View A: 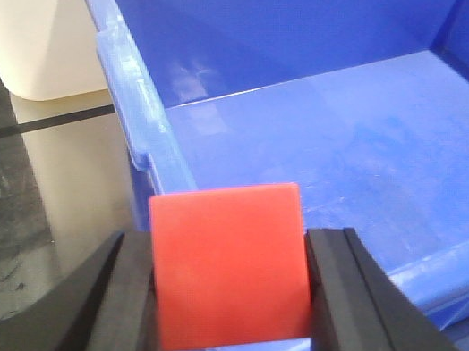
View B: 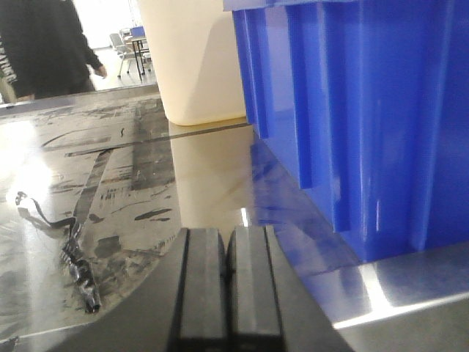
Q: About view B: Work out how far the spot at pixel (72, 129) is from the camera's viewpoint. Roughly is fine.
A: around 65 cm
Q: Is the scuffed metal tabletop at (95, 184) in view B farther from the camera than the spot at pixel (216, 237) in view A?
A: yes
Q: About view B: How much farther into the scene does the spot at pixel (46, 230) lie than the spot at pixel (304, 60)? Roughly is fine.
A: around 8 cm
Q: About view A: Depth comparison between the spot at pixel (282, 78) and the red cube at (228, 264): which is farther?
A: the spot at pixel (282, 78)
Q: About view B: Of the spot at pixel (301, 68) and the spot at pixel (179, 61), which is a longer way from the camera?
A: the spot at pixel (179, 61)
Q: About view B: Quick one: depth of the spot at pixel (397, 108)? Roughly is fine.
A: around 19 cm
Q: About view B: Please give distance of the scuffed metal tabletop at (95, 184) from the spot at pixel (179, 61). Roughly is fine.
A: around 22 cm
